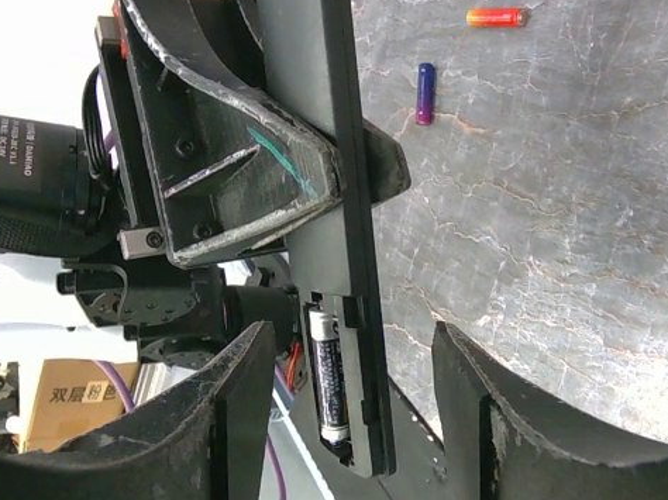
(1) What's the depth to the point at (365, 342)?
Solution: About 14.8 centimetres.
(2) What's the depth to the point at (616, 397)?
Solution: About 25.7 centimetres.
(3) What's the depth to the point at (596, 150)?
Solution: About 27.9 centimetres.
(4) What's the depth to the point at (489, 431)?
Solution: About 8.3 centimetres.
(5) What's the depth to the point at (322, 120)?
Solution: About 14.3 centimetres.
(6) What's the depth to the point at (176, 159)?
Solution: About 19.0 centimetres.
